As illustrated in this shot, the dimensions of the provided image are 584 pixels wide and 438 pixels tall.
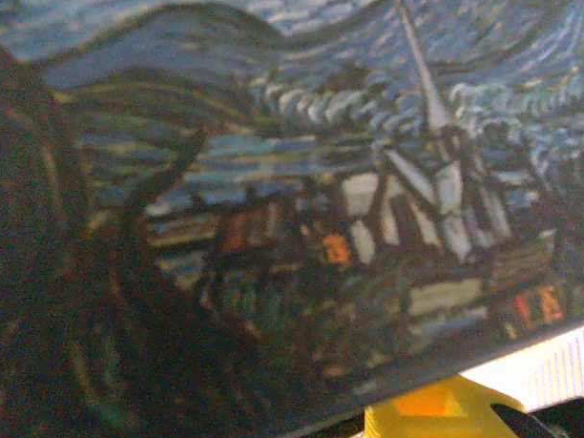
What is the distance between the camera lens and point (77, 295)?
51 millimetres

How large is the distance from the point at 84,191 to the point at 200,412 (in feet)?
0.118

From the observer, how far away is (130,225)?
0.055 m

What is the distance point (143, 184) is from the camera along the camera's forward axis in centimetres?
5.6

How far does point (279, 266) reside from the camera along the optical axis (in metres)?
0.058

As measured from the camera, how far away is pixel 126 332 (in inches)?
2.03

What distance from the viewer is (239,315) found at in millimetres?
56

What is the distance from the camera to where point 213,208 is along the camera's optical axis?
0.058 m

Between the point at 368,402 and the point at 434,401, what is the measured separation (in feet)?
0.037

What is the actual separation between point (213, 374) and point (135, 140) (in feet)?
0.121

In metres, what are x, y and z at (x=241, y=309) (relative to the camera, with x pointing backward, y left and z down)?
(-0.056, 0.008, 0.014)

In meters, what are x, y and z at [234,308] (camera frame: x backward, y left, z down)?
(-0.056, 0.009, 0.013)

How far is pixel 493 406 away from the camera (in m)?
0.062

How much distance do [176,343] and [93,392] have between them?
0.012 m
